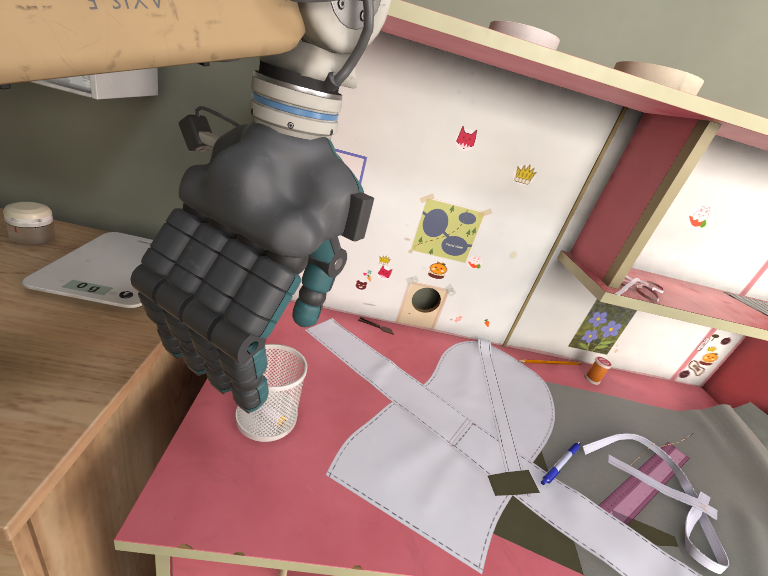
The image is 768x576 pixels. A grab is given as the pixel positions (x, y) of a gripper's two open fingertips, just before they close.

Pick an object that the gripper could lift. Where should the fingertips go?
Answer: [[551, 455], [570, 471]]

